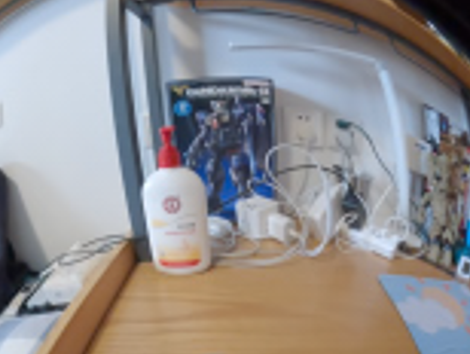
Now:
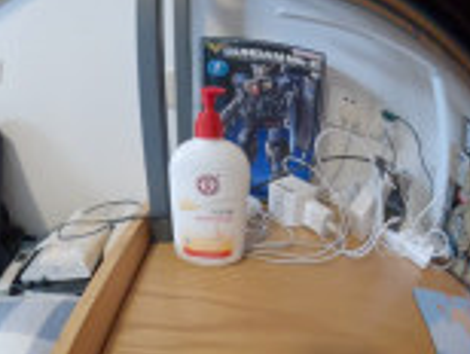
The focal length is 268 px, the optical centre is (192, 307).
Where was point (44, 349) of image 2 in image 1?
[44, 349]
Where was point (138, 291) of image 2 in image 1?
[123, 297]
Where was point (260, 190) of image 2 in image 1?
[226, 210]
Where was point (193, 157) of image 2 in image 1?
[159, 183]
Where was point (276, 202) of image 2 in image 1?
[243, 221]
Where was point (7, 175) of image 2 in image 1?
[12, 214]
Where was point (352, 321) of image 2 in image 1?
[311, 305]
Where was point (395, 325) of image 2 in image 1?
[357, 305]
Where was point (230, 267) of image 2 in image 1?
[201, 274]
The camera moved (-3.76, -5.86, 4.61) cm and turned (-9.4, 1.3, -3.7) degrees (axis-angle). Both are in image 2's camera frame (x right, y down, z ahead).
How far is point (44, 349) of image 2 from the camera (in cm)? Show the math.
Match in image 1: (44, 349)
Lens distortion: too large to triangulate
Depth: about 27.7 cm
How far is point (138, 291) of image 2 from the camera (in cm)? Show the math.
Match in image 1: (123, 297)
Lens distortion: small
Without the rotation = (123, 297) rotated by (9.4, -1.3, 3.7) degrees = (117, 247)
Parallax in y = 247 - 291 = -44 px
Pixels from centre = 247 - 307 = -60 px
Depth = (focal length * move down - pixels from centre * move ahead) / parallax = (268 * (-5.86) - (-60) * 4.61) / (-44) = (-1570.48 - (-276.6)) / (-44) = -1293.88 / (-44) = 29.4 cm
